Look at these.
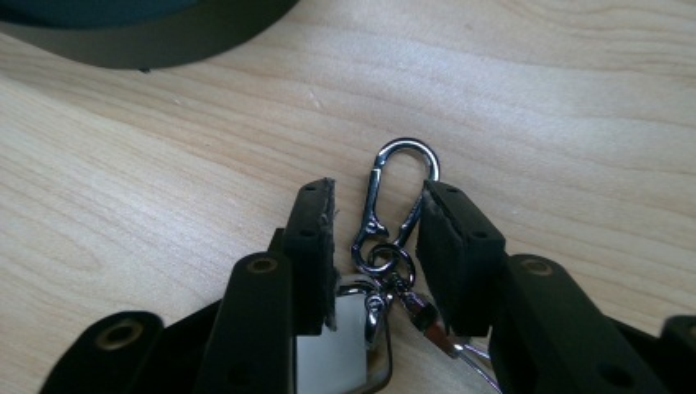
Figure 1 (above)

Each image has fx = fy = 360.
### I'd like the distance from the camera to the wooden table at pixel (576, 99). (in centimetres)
11.9 cm

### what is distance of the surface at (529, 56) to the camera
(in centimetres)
11.9 cm

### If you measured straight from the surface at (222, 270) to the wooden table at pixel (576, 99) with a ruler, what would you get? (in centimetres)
13.2 cm

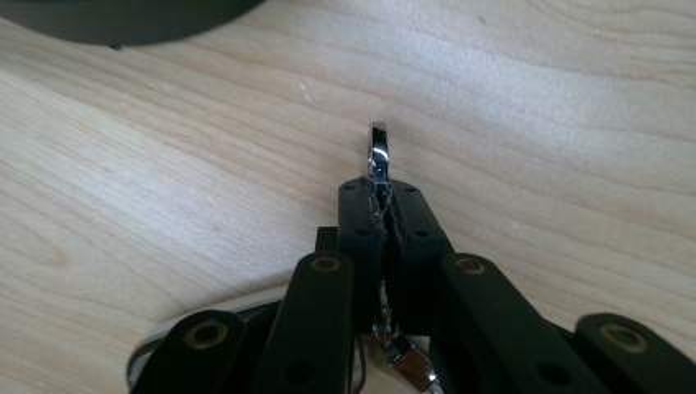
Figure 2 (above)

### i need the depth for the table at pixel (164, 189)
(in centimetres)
11.0 cm

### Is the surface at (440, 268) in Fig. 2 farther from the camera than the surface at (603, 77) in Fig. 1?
no

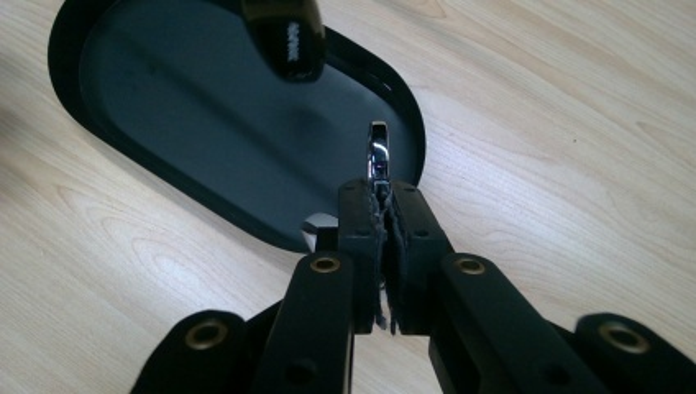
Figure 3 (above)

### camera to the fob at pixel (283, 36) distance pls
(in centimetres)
18.9 cm

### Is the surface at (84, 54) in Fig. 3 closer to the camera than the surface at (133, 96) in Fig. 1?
no

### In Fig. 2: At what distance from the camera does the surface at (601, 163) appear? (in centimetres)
11.1 cm

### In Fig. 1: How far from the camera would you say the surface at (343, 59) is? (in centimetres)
11.9 cm

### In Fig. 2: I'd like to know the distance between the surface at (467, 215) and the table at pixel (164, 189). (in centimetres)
9.4 cm

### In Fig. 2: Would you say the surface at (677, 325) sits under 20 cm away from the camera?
yes

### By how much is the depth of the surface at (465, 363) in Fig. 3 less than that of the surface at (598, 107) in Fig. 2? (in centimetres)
4.6 cm

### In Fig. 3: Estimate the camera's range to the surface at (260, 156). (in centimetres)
27.5 cm

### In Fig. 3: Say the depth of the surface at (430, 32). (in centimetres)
29.0 cm

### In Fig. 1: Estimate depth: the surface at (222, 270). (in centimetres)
12.0 cm

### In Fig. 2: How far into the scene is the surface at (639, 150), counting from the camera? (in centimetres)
11.0 cm

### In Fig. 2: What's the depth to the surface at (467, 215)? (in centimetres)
11.1 cm

